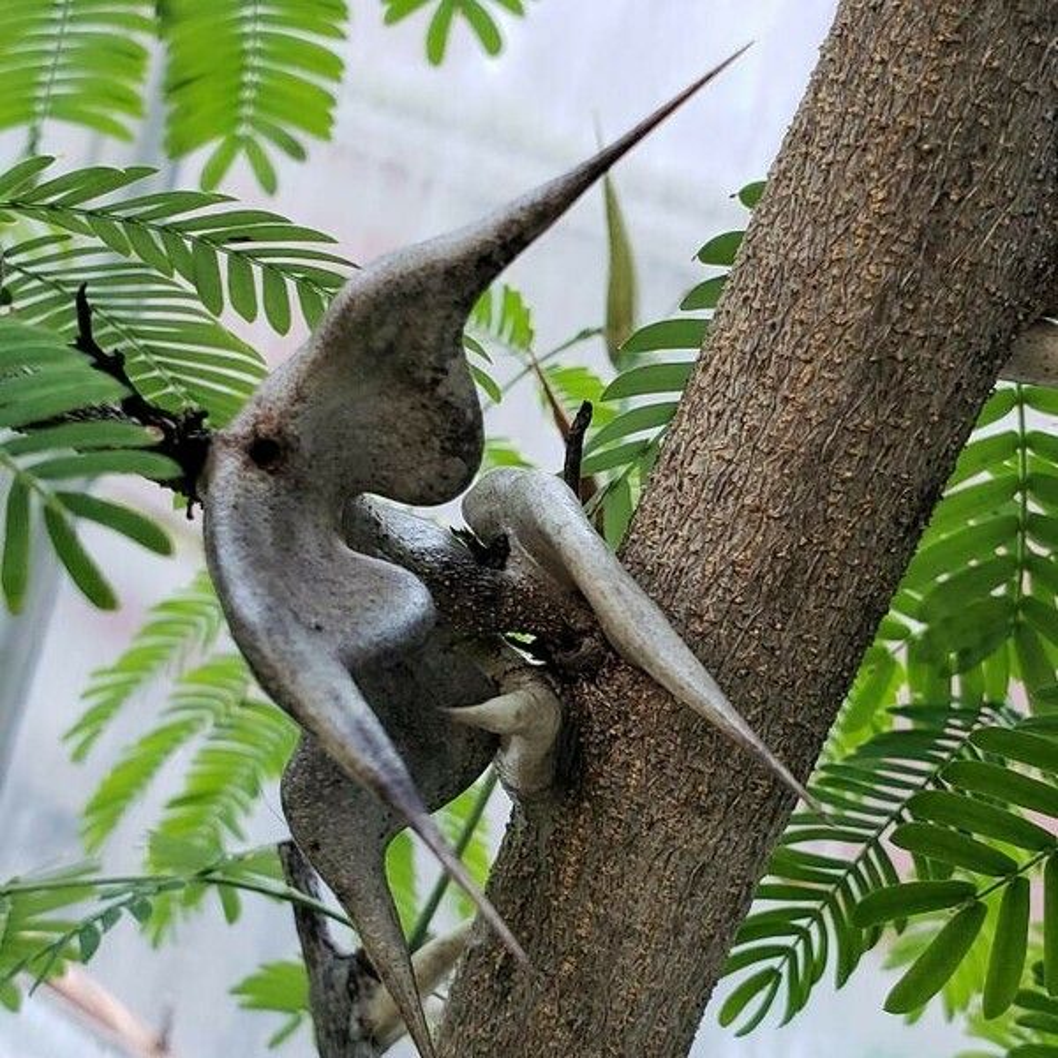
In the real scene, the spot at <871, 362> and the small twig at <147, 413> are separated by 2.2 inches, point to point.
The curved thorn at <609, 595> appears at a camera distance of 6.8 inches.
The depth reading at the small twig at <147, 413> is 6.6 inches.
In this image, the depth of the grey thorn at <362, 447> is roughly 6.7 inches.
